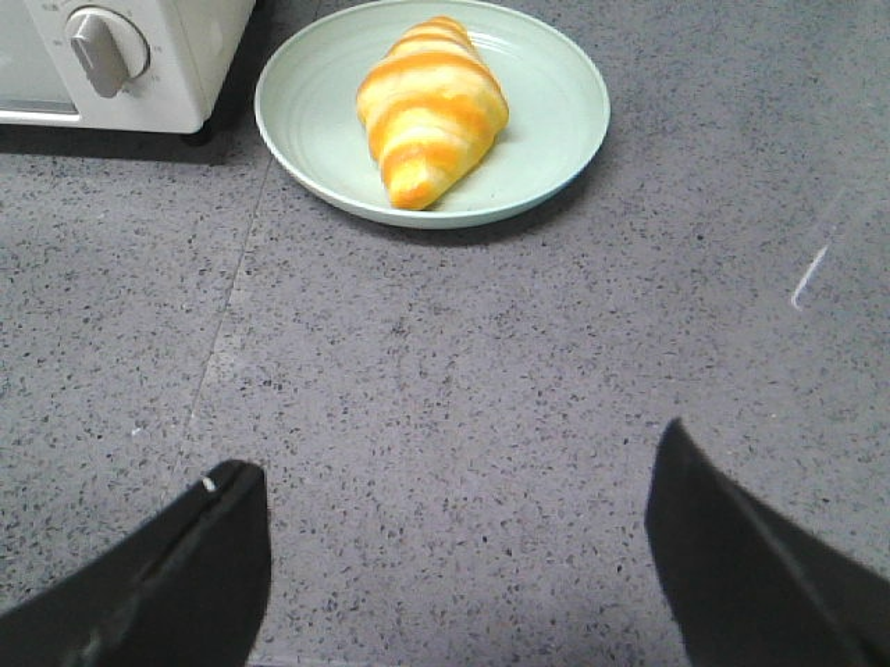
**Question:** Depth-wise, which is further back, the bread @ (x=431, y=104) or the plate @ (x=554, y=89)? Use a full sentence.
**Answer:** Of the bread @ (x=431, y=104) and the plate @ (x=554, y=89), the more remote from the camera is the plate.

**Question:** Measure the width of the bread @ (x=431, y=104) from the image. Measure in cm. Use a full sentence.
**Answer:** The estimated width of the bread @ (x=431, y=104) is 7.6cm.

